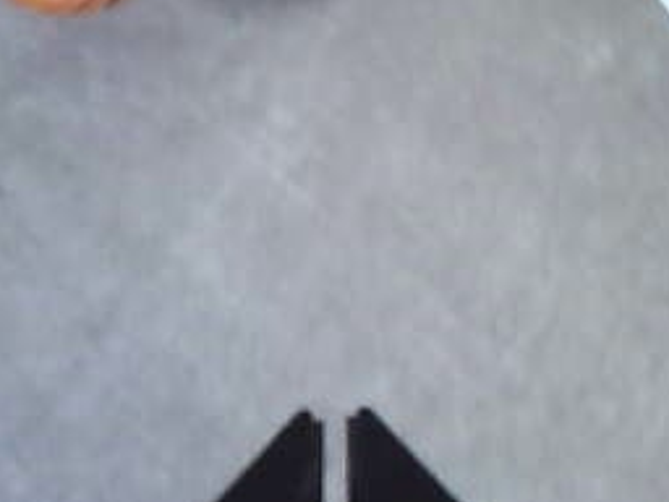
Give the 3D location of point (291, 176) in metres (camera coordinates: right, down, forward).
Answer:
(-0.011, -0.019, 0.305)

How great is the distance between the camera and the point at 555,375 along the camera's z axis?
276 millimetres

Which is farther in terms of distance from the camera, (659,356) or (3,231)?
(3,231)

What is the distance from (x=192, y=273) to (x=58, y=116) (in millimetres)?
64

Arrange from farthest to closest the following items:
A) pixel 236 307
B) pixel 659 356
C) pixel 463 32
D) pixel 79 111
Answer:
pixel 79 111 → pixel 236 307 → pixel 463 32 → pixel 659 356

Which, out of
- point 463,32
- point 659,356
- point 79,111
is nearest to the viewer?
point 659,356

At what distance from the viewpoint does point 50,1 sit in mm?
262

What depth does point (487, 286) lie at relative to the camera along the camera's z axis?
283mm

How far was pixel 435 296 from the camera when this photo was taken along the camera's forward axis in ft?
0.946

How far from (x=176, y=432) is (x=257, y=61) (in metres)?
0.101

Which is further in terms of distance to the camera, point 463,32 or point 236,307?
point 236,307

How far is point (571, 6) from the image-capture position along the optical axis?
0.277 m

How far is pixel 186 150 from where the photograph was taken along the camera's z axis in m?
0.318

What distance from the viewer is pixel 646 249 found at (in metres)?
0.269

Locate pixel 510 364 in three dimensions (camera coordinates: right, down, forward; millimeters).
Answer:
(42, 27, 280)

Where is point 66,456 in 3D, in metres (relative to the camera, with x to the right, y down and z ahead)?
(-0.074, 0.056, 0.329)

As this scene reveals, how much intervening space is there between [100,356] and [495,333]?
11.2 centimetres

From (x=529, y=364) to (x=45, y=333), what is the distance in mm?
138

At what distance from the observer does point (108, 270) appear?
1.071ft

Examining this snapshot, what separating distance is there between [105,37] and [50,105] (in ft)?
0.085

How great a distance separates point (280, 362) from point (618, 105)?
0.347 ft

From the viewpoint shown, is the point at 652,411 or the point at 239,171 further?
the point at 239,171

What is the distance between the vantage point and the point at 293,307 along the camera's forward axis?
0.303m
